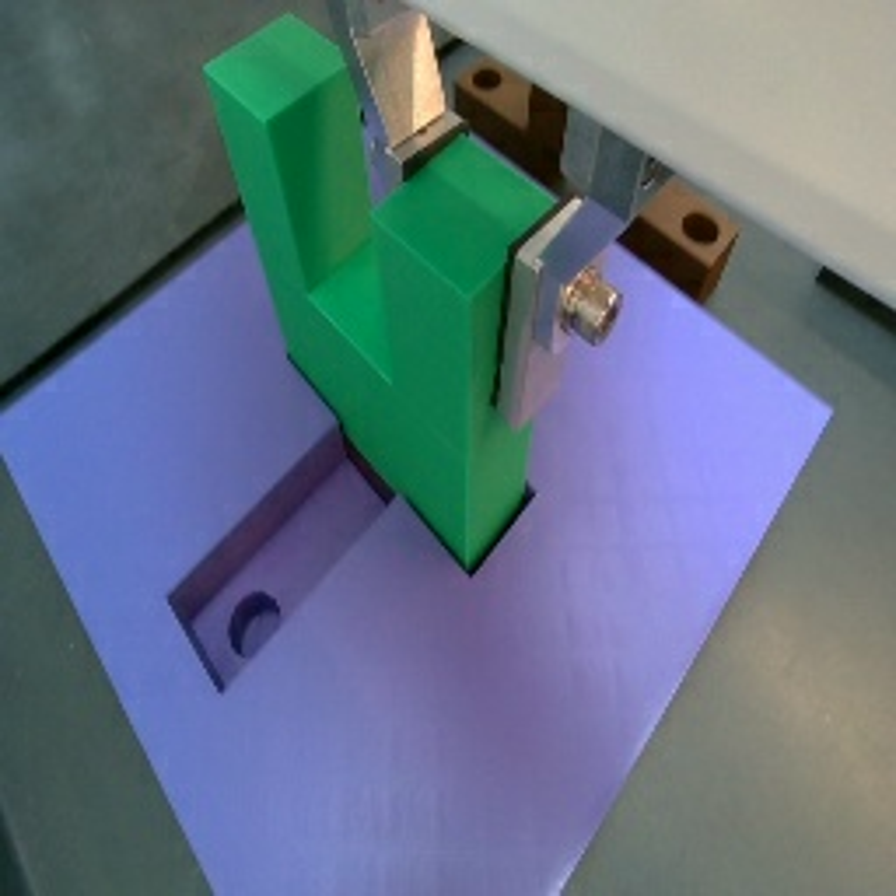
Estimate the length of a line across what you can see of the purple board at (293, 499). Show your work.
Actual span ≈ 23.9 cm
Edge pixels: (64, 368), (659, 709)
Span in the image = sqrt((659 - 64)^2 + (709 - 368)^2) = 686 px
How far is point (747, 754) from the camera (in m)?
0.205
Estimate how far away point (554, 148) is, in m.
0.310
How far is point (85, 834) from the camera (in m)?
0.199
